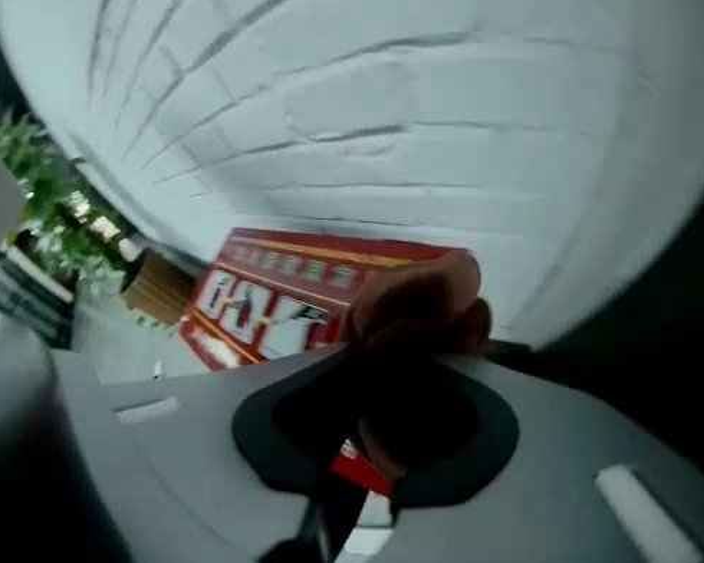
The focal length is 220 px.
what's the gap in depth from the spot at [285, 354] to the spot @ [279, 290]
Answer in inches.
1.3 inches.
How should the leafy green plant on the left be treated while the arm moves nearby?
Keep the arm clear of its leaves and avoid knocking it, since the foliage could be damaged easily.
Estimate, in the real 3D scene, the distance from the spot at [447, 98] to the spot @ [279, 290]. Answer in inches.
9.0 inches.
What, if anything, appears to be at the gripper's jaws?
A dark, reddish-brown rounded object appears to be between the gripper's jaws.
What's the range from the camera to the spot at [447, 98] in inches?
4.3 inches.
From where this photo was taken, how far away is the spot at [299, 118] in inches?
6.8 inches.
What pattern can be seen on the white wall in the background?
Brick pattern
